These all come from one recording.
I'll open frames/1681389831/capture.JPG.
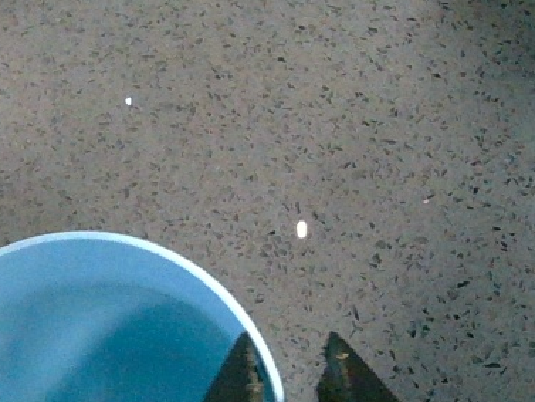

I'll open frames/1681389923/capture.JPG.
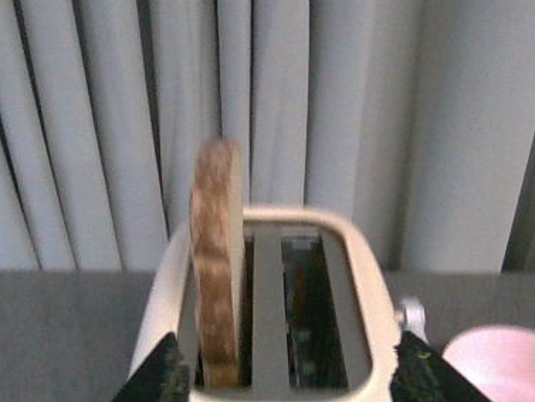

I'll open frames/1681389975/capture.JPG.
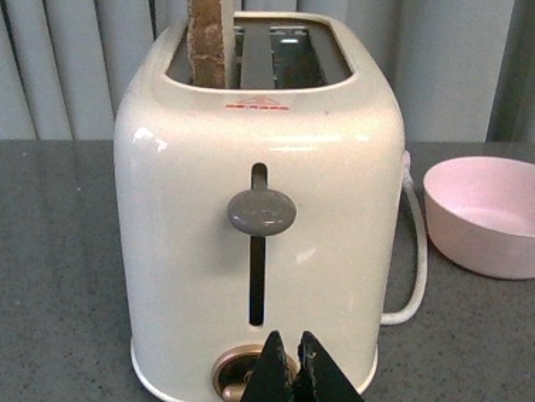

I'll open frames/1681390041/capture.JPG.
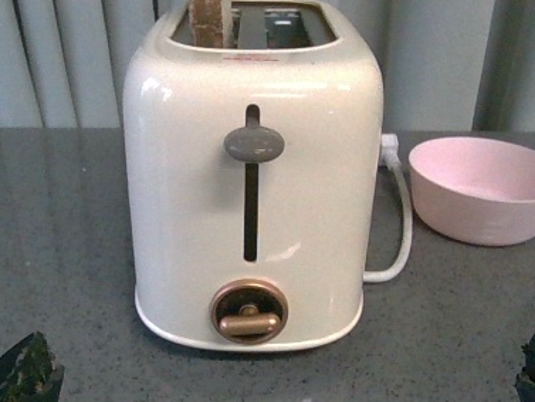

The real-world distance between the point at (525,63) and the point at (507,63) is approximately 2.4 centimetres.
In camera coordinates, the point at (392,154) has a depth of 54.2 centimetres.
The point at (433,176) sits 50.1 centimetres from the camera.
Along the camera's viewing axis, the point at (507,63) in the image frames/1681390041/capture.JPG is 65.9 centimetres out.
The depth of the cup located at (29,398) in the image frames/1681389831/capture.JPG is 14.1 centimetres.
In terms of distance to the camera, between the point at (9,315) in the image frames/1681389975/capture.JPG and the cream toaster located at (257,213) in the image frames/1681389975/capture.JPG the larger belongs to the point at (9,315) in the image frames/1681389975/capture.JPG.
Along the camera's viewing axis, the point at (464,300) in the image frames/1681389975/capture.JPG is 38.8 centimetres out.
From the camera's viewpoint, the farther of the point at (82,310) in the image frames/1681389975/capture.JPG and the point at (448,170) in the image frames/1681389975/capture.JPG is the point at (448,170) in the image frames/1681389975/capture.JPG.
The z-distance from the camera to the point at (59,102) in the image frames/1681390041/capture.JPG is 63.2 centimetres.
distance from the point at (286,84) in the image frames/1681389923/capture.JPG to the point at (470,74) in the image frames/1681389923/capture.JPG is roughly 15.9 centimetres
